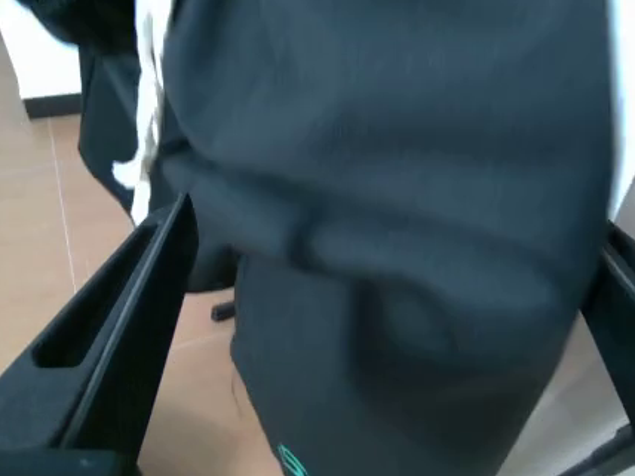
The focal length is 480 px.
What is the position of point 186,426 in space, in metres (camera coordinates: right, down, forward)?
(-0.319, 0.460, 1.178)

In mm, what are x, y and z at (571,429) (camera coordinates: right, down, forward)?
(469, 352, 852)

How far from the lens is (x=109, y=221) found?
1528mm

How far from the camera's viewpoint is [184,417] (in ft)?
3.905

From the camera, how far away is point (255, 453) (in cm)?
116.8

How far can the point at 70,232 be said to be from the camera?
1.474 metres

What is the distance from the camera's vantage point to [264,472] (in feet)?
3.745

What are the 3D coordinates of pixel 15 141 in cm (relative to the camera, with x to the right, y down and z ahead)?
(-102.7, -33.0, 165.5)

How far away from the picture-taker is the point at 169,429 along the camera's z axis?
1.165m

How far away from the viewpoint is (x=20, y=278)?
1.346m

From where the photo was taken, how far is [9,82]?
71.51 inches

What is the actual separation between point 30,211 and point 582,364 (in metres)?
1.540

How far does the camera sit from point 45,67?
165.4 cm
